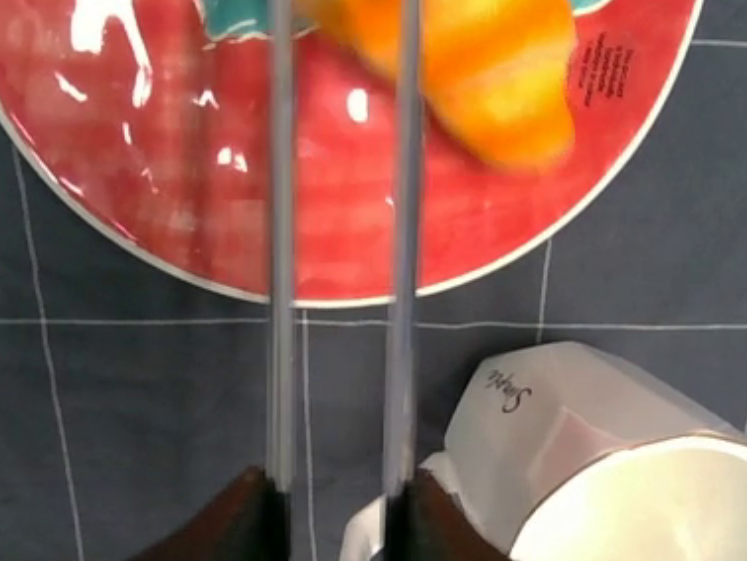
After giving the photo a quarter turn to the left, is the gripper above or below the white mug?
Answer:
below
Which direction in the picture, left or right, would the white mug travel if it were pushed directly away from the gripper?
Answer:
right
